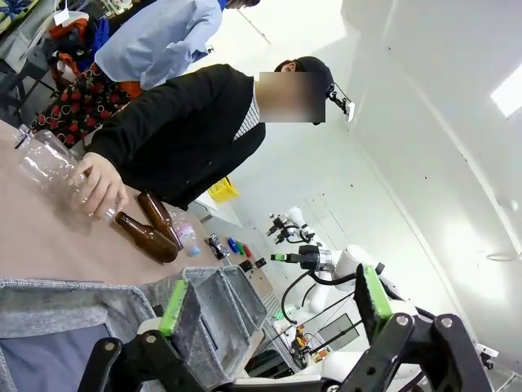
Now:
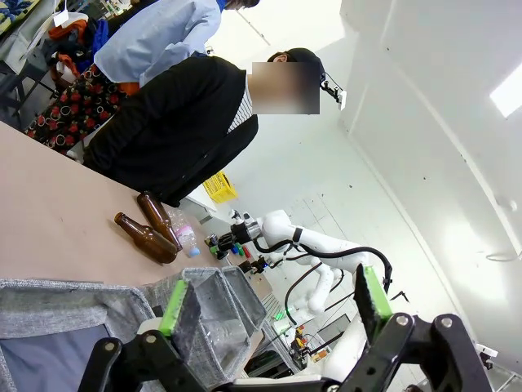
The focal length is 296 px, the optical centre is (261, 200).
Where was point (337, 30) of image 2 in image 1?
[338, 30]
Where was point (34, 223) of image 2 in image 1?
[35, 222]
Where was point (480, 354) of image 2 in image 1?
[481, 354]
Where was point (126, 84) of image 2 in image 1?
[127, 83]
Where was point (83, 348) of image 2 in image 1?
[83, 347]
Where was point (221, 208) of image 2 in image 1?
[222, 207]
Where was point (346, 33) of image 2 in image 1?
[347, 33]
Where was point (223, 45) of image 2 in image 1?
[223, 44]
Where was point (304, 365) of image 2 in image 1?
[304, 364]
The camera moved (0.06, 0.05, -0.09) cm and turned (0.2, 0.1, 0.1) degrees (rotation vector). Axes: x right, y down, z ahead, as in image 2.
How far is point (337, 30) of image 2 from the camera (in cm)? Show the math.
Same point in image 1: (338, 30)
Lens distortion: too large to triangulate
Depth by eye ≈ 213.2 cm
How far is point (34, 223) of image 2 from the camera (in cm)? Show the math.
Same point in image 1: (35, 222)
Lens distortion: too large to triangulate
Depth by eye ≈ 34.6 cm
